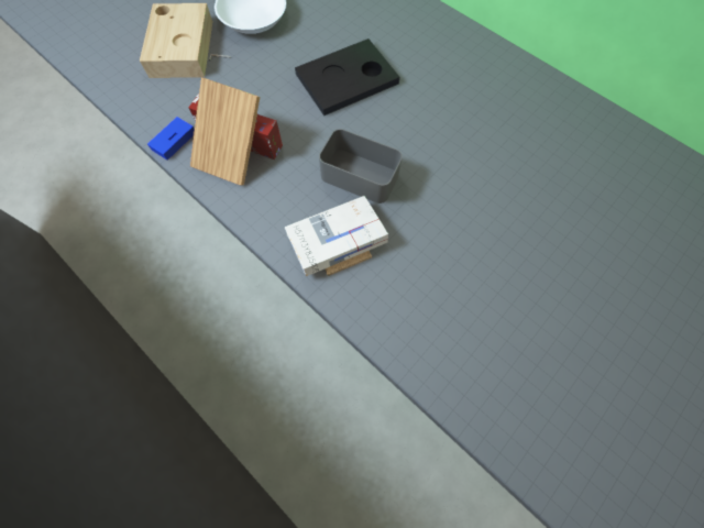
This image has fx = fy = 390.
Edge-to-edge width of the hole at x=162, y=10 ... 3 centimeters
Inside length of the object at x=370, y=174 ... 11 centimeters
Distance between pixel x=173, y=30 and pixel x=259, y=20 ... 16 centimeters
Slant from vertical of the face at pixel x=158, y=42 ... 90°
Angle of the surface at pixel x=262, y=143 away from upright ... 0°
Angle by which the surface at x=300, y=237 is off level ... 9°
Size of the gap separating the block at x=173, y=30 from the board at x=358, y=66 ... 16 centimeters
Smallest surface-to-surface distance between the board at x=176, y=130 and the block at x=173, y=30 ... 10 centimeters
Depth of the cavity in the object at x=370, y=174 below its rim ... 5 centimeters
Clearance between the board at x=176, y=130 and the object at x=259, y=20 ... 20 centimeters
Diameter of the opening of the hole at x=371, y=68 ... 4 centimeters
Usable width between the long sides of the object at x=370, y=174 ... 6 centimeters
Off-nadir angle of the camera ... 22°
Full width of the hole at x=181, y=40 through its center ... 3 centimeters
